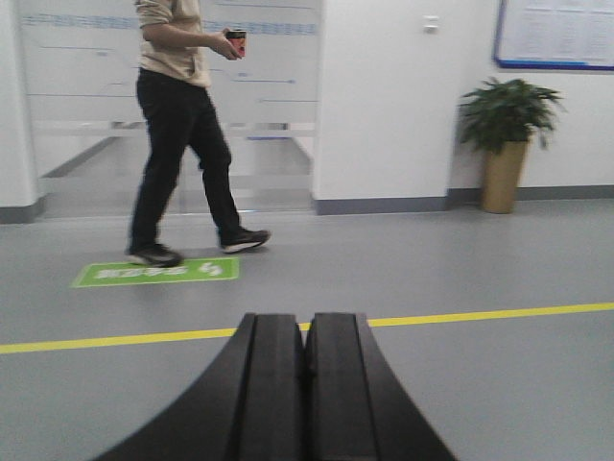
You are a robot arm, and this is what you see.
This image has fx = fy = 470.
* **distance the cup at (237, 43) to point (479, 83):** 1.99 m
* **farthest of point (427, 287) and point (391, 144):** Point (391, 144)
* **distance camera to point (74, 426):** 1.33 m
